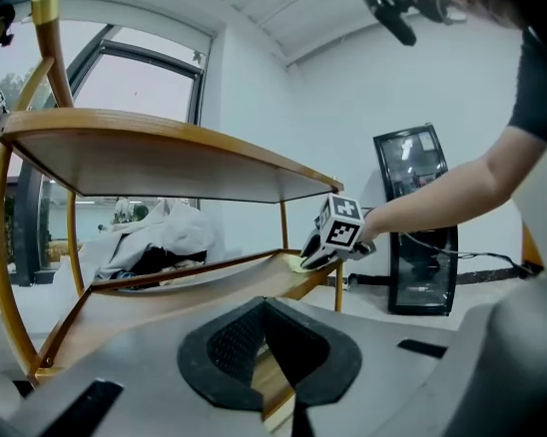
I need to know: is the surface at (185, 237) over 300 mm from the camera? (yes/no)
Yes
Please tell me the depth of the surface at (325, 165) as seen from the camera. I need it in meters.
1.332
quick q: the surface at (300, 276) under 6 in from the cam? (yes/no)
No
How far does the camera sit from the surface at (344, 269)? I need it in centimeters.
124.7
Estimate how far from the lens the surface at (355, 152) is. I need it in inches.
46.4
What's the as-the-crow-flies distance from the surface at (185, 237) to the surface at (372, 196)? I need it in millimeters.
1312
